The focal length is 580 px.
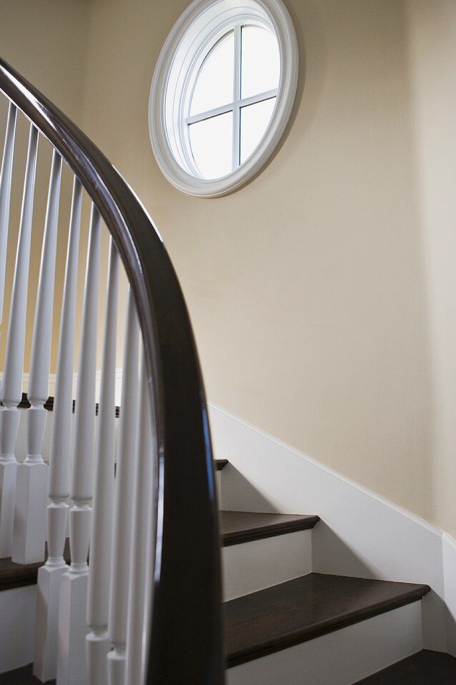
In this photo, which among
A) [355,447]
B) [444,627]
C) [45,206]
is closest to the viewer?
[444,627]

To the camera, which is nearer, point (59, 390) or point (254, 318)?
point (59, 390)

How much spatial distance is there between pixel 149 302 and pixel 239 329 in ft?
5.05

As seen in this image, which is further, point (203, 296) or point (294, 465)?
point (203, 296)

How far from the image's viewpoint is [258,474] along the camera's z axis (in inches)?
85.3

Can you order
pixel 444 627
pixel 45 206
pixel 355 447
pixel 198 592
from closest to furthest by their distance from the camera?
pixel 198 592 < pixel 444 627 < pixel 355 447 < pixel 45 206

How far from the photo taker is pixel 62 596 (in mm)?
1083

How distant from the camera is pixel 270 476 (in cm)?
213

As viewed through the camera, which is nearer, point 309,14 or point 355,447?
point 355,447

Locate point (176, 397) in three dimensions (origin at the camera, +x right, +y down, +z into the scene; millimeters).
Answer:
(-65, 69, 734)

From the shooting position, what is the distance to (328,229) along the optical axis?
221 cm

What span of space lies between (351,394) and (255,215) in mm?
872

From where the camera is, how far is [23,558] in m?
1.22

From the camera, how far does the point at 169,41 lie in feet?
9.46

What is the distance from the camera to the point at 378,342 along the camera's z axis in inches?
79.6

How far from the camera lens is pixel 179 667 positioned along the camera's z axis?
503 millimetres

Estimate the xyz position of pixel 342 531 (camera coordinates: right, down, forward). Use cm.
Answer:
(38, 63, 193)

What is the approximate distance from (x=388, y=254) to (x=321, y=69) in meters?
0.87

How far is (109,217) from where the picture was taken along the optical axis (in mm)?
1035

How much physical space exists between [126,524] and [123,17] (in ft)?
10.1

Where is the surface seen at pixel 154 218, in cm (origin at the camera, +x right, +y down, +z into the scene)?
(-35, -59, 276)

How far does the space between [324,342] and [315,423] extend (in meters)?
0.30

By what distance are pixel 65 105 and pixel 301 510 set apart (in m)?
2.48
